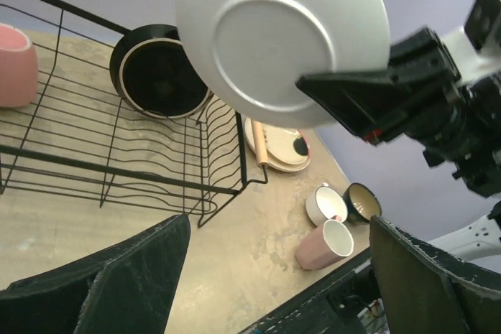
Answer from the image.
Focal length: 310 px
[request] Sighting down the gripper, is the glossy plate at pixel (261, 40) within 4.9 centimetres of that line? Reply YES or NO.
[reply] YES.
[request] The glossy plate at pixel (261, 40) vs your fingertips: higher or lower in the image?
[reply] Higher.
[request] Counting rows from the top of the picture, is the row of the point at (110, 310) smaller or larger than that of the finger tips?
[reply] Larger.
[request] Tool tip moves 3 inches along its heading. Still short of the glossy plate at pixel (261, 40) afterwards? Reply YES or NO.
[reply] YES.
